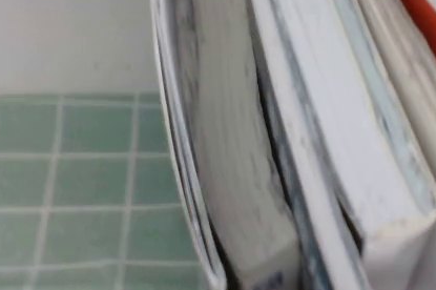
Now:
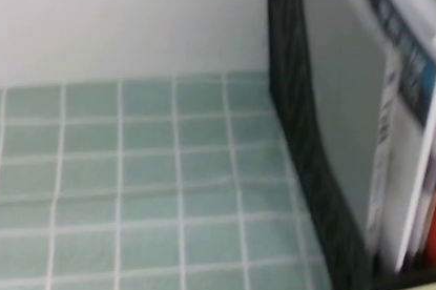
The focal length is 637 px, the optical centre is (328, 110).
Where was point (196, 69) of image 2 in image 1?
[98, 88]
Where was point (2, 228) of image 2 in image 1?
out of view
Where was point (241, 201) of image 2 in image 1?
out of view
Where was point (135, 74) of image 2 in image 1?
[7, 89]
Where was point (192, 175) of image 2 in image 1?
[58, 252]
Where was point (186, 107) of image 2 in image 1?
[73, 142]
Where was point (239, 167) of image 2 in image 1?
[130, 242]
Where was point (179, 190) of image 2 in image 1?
[30, 278]
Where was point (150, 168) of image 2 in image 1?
out of view
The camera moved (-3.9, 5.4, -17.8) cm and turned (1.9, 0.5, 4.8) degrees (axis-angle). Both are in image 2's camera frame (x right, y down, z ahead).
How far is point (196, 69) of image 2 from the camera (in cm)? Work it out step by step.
Same point in image 1: (98, 88)
Lens distortion: small
Without the rotation = (98, 88) rotated by (-1.9, -0.5, -4.8) degrees = (92, 129)
Disparity in x = 92 - 196 = -104 px
Pixels from centre = 92 - 328 = -236 px
Depth = (focal length × move right - pixels from centre × move ahead) / disparity = (637 × (-3.9) - (-236) × (-17.8)) / (-104) = (-2484.3 - 4200.8) / (-104) = -6685.1 / (-104) = 64.3 cm
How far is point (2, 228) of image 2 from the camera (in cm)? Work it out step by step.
Same point in image 1: out of view, so can't triangulate
Depth by eye ≈ 50.4 cm
